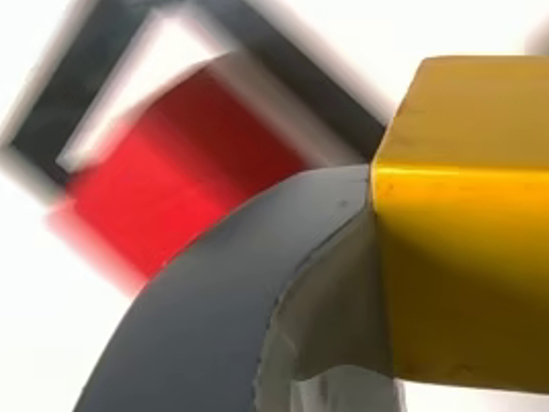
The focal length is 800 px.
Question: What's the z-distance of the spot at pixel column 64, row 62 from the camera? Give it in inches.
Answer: 9.0in

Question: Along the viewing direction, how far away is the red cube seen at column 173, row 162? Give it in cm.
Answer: 18.2cm

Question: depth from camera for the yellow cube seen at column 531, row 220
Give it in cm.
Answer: 9.7cm

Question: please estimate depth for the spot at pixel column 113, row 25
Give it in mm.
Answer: 218mm

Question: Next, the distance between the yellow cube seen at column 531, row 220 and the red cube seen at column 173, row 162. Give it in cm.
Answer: 10.1cm

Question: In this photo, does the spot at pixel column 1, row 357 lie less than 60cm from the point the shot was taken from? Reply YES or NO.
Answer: YES

